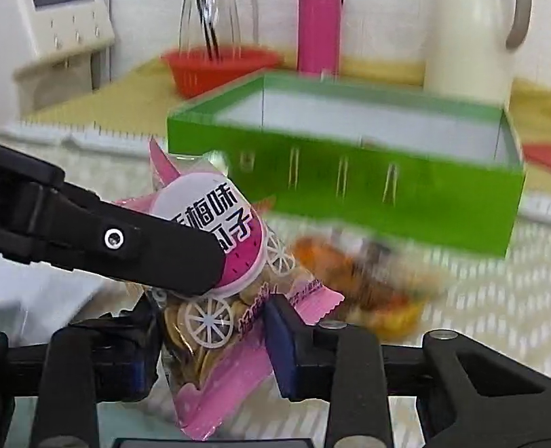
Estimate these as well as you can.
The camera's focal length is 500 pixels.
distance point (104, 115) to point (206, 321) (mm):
568
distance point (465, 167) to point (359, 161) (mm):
74
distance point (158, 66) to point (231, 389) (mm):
822
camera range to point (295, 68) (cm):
79.9
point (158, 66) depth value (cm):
86.3
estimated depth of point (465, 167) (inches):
12.6
